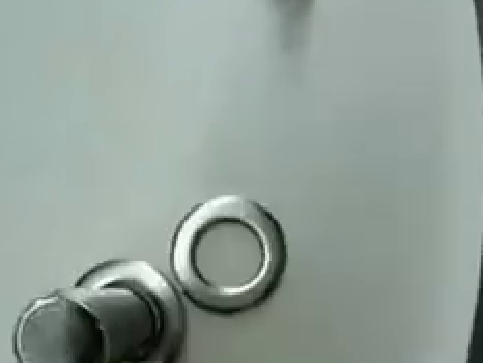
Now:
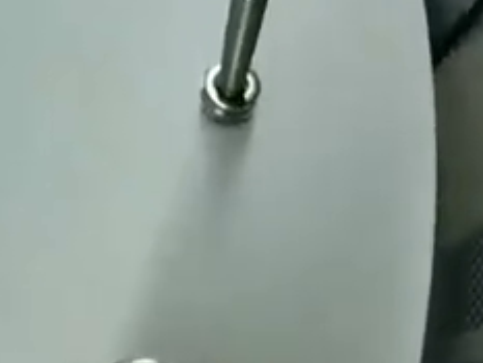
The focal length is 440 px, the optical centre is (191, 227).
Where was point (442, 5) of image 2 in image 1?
out of view
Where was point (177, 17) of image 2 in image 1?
out of view
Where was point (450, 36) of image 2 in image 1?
out of view
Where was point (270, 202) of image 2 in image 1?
[335, 59]
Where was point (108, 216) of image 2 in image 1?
[186, 72]
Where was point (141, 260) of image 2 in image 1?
[220, 108]
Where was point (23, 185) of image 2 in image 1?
[102, 51]
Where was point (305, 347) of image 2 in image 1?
[379, 189]
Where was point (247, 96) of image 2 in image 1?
out of view
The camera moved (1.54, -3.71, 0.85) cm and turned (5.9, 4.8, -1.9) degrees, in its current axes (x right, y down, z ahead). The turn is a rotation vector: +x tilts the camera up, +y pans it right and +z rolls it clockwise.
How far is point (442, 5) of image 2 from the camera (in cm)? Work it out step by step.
Same point in image 1: out of view, so can't triangulate
Depth ≈ 18.7 cm
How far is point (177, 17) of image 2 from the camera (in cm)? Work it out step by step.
Same point in image 1: out of view, so can't triangulate
Depth ≈ 17.2 cm
